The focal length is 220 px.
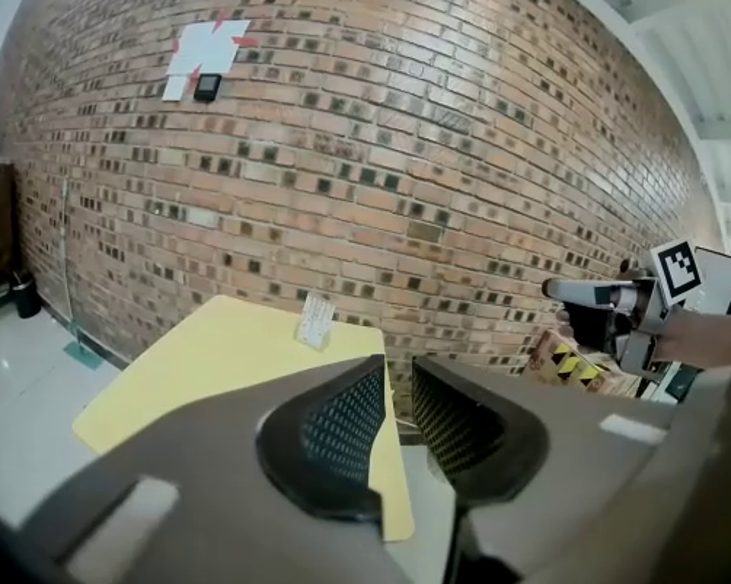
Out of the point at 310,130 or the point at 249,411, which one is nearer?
the point at 249,411

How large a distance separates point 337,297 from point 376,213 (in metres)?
0.313

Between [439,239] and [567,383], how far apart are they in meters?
0.832

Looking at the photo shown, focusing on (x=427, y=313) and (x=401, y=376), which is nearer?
(x=427, y=313)

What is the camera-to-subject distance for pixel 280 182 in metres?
0.597

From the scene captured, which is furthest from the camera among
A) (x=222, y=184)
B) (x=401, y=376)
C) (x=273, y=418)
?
(x=401, y=376)

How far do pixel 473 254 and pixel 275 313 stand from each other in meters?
0.717

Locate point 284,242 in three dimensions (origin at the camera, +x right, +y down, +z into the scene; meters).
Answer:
(-0.260, -0.152, 0.675)

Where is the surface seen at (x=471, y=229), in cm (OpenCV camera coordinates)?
(35.3, -20.5, 65.9)

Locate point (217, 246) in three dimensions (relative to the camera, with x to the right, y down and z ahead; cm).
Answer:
(-50.7, -13.7, 67.8)

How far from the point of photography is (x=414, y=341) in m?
0.843

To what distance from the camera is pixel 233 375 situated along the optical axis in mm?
489

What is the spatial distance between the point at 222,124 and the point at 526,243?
1140 mm

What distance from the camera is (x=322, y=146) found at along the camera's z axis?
55.2 centimetres

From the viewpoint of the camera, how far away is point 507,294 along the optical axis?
770 millimetres

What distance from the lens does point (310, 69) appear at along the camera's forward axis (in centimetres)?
44.6

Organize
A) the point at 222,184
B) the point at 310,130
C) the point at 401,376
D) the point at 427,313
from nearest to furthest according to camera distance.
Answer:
1. the point at 310,130
2. the point at 222,184
3. the point at 427,313
4. the point at 401,376

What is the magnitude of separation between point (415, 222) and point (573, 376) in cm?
90.9

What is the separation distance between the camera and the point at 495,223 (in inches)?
25.60

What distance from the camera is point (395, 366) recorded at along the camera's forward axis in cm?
89.2

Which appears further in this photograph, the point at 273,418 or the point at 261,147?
the point at 261,147

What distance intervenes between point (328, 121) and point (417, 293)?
625 millimetres

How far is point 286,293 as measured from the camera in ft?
2.457
